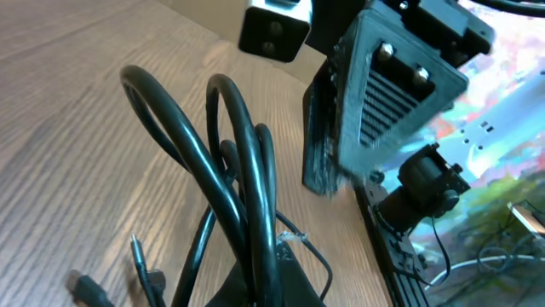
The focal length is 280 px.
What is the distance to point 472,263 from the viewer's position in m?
1.269

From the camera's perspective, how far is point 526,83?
1.153 feet

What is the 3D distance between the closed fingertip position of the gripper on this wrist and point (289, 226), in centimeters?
30.1

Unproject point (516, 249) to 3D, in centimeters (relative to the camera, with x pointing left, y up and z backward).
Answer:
(-103.8, -40.6, -116.9)

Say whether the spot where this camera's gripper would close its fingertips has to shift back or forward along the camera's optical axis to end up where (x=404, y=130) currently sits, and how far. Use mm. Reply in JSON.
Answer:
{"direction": "forward", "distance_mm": 35}

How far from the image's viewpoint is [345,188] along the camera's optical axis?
0.552m

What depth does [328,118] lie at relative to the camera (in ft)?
0.585

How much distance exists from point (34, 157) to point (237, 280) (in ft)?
1.016

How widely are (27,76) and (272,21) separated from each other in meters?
0.352

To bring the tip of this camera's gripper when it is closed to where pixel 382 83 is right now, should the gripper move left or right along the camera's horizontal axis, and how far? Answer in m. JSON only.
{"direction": "right", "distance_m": 0.055}

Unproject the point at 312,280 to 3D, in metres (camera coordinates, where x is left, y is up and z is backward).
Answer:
(-0.050, -0.158, -0.345)

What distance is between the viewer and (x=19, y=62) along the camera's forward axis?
34.9 cm

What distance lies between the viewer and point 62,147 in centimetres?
29.7

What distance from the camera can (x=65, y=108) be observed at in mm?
335

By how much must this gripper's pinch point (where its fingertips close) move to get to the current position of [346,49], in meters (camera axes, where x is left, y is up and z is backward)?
(-0.037, 0.086, -0.043)

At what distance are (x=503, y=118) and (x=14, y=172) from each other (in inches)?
21.73

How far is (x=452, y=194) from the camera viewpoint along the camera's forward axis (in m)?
0.382

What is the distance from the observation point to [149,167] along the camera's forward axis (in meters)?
0.338

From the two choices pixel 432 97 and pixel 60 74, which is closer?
pixel 432 97

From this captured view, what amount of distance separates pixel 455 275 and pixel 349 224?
1.234 meters

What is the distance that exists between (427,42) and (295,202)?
0.327 meters

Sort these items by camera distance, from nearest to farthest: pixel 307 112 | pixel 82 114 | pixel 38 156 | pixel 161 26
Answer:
pixel 307 112
pixel 38 156
pixel 82 114
pixel 161 26

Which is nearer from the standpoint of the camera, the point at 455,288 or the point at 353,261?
the point at 353,261

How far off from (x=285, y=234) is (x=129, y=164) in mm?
217

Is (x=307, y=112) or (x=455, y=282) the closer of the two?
(x=307, y=112)

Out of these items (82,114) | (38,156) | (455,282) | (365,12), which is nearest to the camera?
(365,12)

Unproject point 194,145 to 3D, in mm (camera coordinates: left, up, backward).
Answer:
(19, 2, -67)
